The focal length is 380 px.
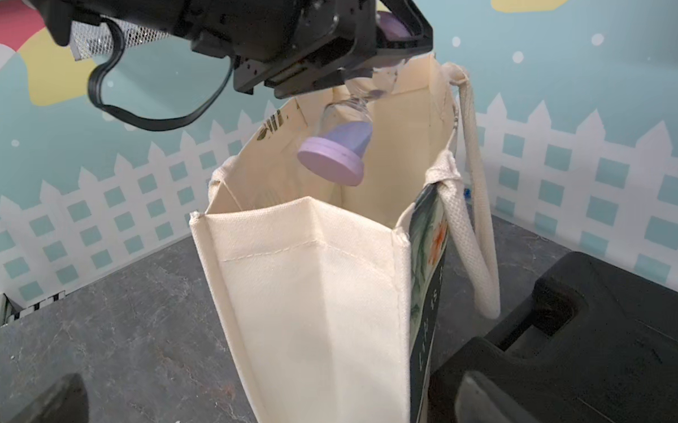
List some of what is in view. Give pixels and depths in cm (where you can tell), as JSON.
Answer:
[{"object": "purple-capped hourglass", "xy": [333, 151]}, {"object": "canvas bag", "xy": [304, 316], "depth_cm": 24.6}]

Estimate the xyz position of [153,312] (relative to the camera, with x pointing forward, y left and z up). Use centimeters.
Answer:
(50.9, 26.4, -13.3)

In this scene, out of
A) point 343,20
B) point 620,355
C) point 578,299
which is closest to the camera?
point 343,20

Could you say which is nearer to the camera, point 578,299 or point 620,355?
point 620,355

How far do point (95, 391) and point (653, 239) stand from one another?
2.222ft

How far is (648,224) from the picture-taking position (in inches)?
20.47

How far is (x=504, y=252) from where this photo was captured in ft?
1.832

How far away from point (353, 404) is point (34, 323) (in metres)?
0.508

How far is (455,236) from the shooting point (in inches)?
9.10

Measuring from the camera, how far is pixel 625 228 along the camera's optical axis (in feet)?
1.772

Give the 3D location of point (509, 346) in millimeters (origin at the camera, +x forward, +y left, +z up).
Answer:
(402, -156, -118)

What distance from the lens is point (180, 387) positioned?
16.27 inches

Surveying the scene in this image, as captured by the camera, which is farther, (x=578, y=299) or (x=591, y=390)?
(x=578, y=299)

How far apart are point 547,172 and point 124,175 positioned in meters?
0.666

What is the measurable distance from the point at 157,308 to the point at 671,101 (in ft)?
2.130

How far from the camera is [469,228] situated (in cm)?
22.8

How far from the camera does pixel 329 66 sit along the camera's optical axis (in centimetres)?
19.3

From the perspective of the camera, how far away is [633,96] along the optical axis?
1.572 feet
